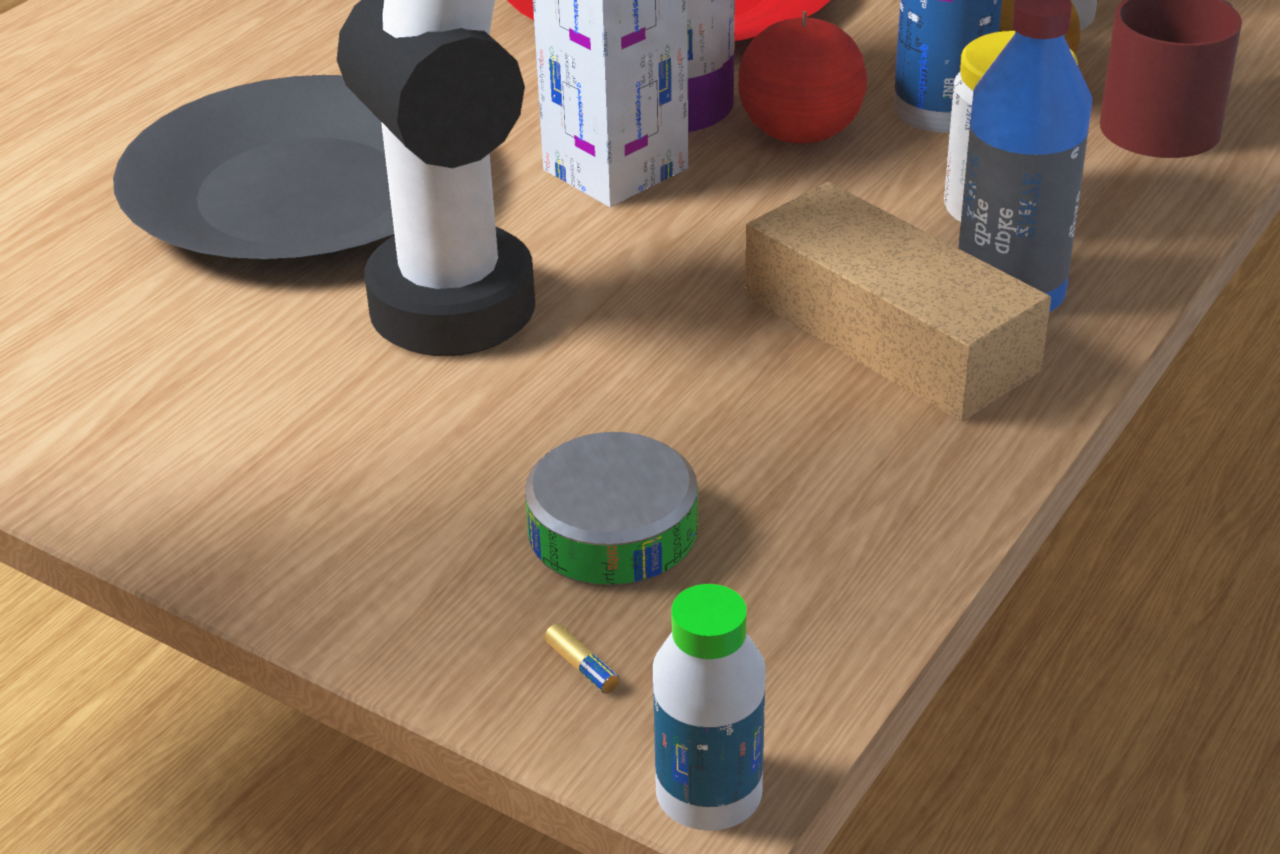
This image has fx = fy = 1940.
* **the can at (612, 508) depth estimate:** 0.93 m
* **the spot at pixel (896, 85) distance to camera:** 1.29 m
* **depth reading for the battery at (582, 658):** 0.89 m
